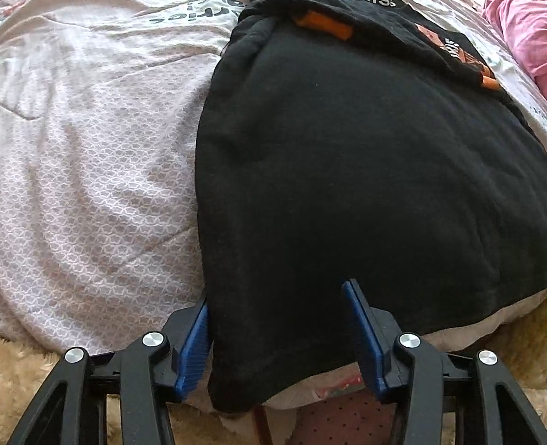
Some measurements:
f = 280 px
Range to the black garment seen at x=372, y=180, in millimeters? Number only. 145
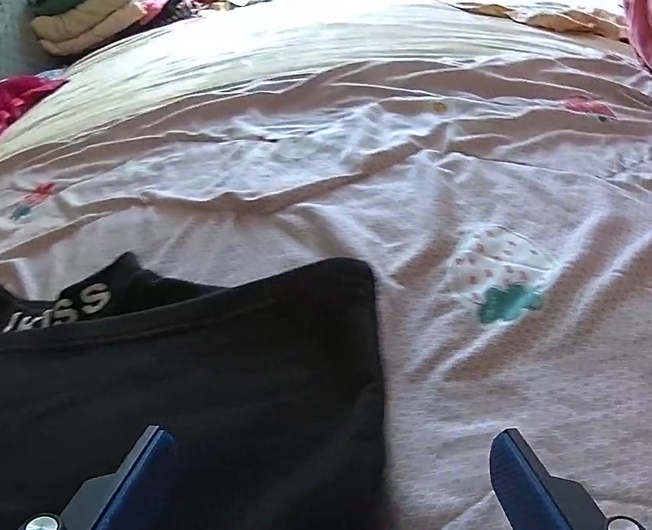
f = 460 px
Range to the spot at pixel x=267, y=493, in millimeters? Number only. 148
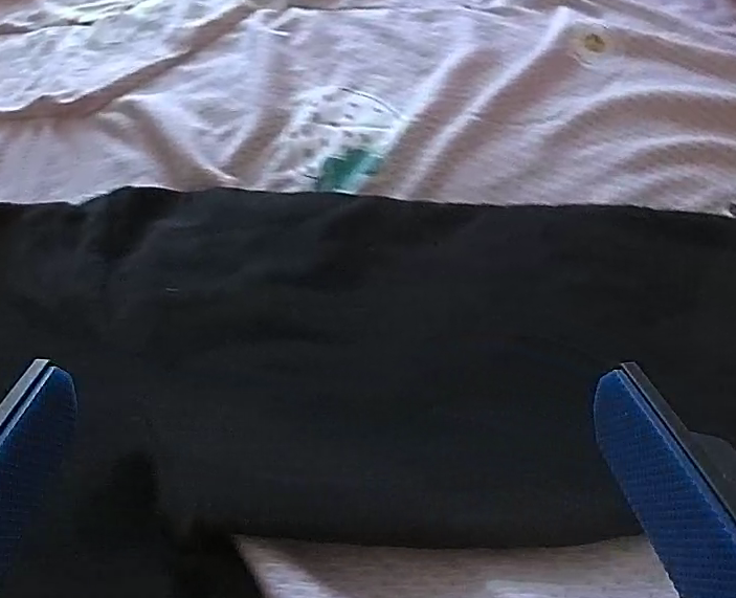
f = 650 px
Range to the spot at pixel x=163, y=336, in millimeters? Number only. 238
